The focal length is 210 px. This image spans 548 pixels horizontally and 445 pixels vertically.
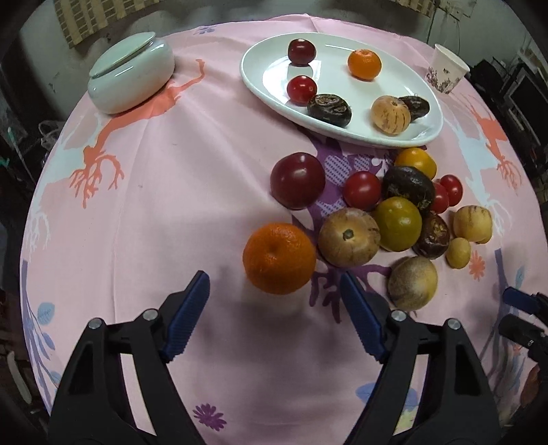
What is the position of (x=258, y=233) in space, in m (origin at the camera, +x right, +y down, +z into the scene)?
(-0.010, 0.010, 0.127)

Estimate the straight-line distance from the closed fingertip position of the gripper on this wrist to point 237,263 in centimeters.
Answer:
3.0

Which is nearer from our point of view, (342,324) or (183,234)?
(342,324)

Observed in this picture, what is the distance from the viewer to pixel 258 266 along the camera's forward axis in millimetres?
118

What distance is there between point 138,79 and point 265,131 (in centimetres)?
18.5

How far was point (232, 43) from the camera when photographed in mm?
247

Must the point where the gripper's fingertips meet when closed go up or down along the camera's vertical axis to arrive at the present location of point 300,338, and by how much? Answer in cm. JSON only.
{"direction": "down", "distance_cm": 4.8}

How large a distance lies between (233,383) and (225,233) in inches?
4.50

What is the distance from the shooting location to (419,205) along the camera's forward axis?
13.3 cm

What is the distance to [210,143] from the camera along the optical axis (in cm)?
17.8

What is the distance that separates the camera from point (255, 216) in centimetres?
15.6

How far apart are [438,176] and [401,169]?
0.094 meters

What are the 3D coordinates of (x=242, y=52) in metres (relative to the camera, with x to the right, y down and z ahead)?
(-0.048, -0.248, 0.243)

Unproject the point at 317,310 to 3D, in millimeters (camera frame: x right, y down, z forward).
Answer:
(30, 65, 134)

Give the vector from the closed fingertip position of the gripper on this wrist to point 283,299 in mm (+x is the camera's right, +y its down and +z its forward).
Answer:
(6, 21, 7)

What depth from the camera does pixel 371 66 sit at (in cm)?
20.0

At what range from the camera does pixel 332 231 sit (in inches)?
5.06

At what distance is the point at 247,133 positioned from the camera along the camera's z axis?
7.30 inches

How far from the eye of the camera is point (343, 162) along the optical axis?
0.570 ft

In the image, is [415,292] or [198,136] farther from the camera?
[198,136]

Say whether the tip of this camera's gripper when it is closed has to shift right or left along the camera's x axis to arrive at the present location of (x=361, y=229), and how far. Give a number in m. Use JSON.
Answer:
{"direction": "right", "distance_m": 0.055}

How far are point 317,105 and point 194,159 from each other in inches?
4.77

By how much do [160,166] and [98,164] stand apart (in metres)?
0.099

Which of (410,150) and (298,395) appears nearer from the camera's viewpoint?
(298,395)

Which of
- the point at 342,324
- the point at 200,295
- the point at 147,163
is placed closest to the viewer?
the point at 200,295

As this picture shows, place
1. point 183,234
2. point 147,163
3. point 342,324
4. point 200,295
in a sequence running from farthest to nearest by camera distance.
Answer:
point 147,163
point 183,234
point 342,324
point 200,295
